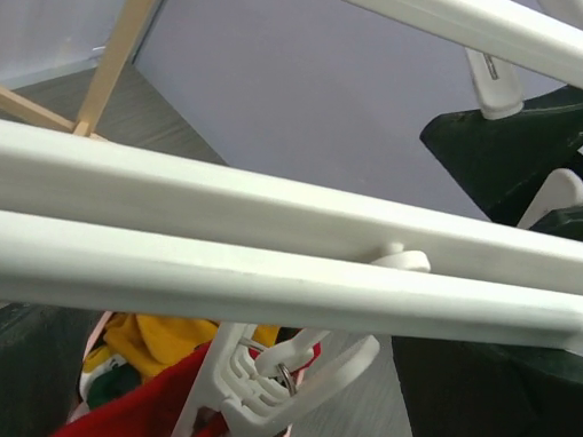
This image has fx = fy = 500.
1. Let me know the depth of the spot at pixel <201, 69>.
77.1 cm
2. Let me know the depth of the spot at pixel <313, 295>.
6.5 cm
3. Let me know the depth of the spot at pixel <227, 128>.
79.3 cm
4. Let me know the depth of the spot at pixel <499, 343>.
8.8 cm
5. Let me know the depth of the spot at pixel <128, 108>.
72.1 cm
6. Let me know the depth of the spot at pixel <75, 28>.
66.5 cm
